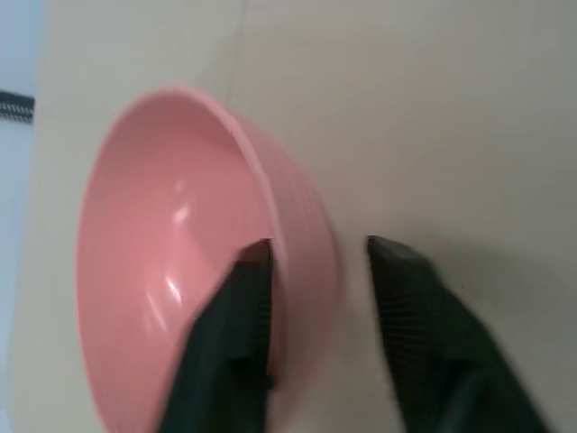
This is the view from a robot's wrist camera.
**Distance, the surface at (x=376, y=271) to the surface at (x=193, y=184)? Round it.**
About 11 centimeters apart.

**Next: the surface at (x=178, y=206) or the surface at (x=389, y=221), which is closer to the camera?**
That's the surface at (x=389, y=221).

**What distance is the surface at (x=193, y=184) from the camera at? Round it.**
The camera is 17 centimeters from the surface at (x=193, y=184).

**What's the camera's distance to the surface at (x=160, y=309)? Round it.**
It's about 18 centimeters away.

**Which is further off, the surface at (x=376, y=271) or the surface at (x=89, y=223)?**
The surface at (x=89, y=223) is deeper.

